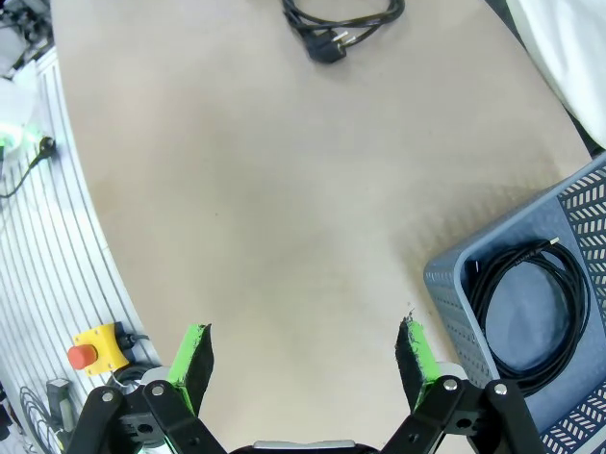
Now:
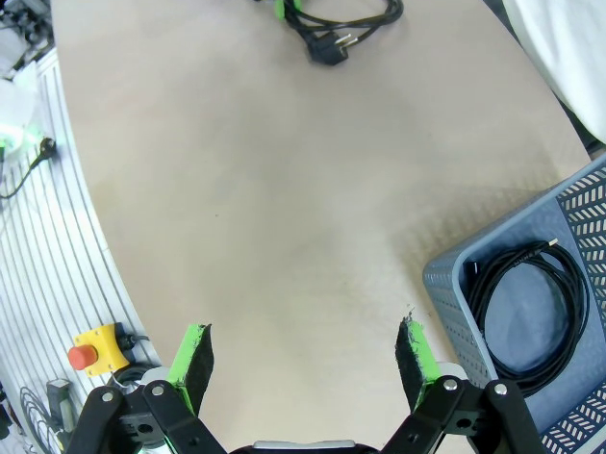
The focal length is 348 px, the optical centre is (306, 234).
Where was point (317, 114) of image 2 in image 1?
[318, 113]
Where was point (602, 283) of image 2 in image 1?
[603, 282]
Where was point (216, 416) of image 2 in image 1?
[216, 415]
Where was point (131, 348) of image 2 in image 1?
[131, 347]
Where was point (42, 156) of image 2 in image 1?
[42, 155]
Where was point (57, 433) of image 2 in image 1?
[57, 432]
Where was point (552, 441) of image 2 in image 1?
[553, 440]
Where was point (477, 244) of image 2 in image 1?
[479, 243]
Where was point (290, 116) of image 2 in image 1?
[290, 115]
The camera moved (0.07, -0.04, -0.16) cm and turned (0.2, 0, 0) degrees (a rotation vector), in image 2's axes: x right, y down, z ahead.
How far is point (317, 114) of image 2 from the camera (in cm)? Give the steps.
In image 1: (318, 113)
Lens distortion: small
With the camera's turn undone = (318, 113) rotated by (-0.2, 0, 0) degrees = (318, 114)
Parallax in x = 318 − 317 = 1 px, too small to triangulate
Depth ≈ 37.1 cm
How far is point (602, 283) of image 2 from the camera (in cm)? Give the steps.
In image 1: (603, 282)
Lens distortion: too large to triangulate
Depth ≈ 30.6 cm
